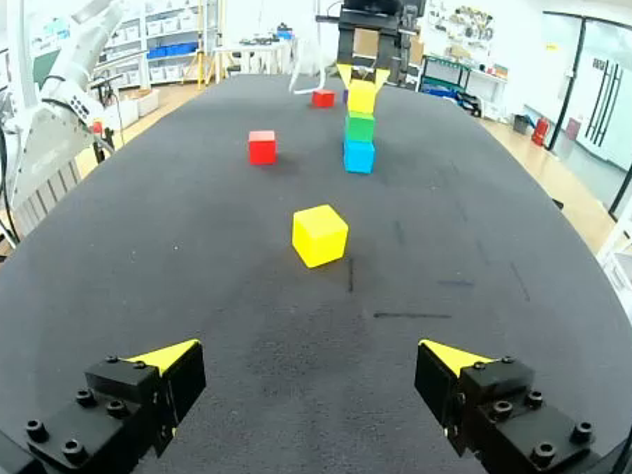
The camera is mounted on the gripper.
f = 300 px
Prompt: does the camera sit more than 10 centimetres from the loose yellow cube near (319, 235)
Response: Yes.

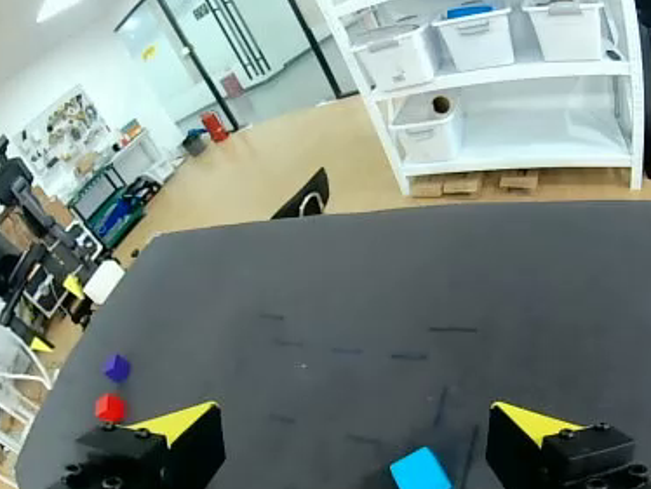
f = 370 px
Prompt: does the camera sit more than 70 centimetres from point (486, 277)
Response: No.

